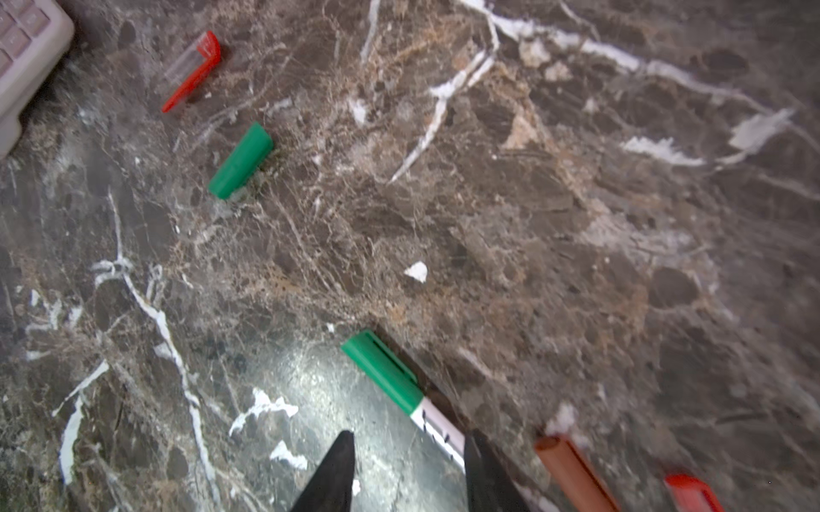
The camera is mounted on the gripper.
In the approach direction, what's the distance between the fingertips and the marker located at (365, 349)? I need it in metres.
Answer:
The marker located at (365, 349): 0.038 metres.
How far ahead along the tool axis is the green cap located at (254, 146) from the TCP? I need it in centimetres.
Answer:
That'd be 9.5 centimetres.
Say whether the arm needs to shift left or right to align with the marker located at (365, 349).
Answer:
Left for the marker located at (365, 349).
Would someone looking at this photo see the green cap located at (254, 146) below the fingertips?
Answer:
No.
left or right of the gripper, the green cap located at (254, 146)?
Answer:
For the green cap located at (254, 146), it's left.
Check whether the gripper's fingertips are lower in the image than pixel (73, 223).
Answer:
Yes.
